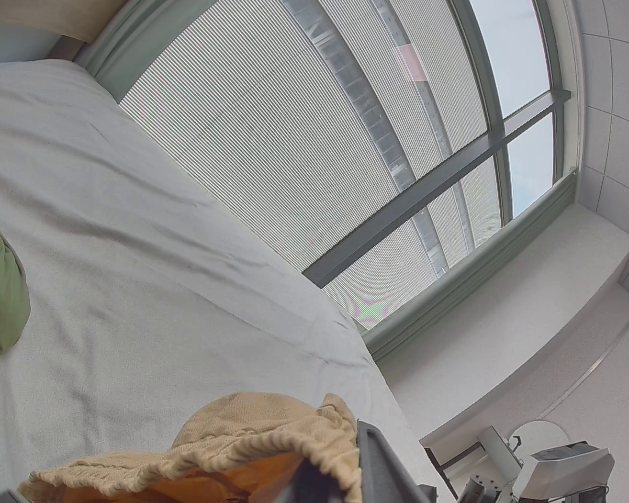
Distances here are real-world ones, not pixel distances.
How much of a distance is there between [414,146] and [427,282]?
1.066 m

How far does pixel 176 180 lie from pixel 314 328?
2.394 feet

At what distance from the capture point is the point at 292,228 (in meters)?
1.434

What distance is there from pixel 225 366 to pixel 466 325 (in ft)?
6.877

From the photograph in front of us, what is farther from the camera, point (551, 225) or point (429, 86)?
point (551, 225)

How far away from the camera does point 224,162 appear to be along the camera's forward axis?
1133mm

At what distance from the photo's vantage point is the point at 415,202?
1.435m

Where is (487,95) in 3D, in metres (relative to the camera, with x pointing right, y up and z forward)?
(1.059, 1.066, 1.268)

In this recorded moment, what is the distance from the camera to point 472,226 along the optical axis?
1.758 metres

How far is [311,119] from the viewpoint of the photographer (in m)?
1.161

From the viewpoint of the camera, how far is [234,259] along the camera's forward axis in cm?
76.9

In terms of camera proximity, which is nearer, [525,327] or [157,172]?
[157,172]

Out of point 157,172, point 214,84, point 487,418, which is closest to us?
point 157,172

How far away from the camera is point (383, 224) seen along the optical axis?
4.839ft

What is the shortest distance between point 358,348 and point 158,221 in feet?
3.638

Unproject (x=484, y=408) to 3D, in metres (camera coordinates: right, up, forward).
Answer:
(1.701, -1.537, 1.818)

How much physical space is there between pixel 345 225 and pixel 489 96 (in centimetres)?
129.1

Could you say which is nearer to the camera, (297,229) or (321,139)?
(321,139)

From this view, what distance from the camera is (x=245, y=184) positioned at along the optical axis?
121.9 centimetres

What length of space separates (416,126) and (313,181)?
2.233 feet

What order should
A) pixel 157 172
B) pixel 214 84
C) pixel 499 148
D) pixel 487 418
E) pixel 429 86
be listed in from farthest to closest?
1. pixel 487 418
2. pixel 499 148
3. pixel 429 86
4. pixel 214 84
5. pixel 157 172

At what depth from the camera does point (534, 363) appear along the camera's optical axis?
1.531m

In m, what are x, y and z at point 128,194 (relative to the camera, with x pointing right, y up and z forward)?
(-0.422, 0.142, 0.504)
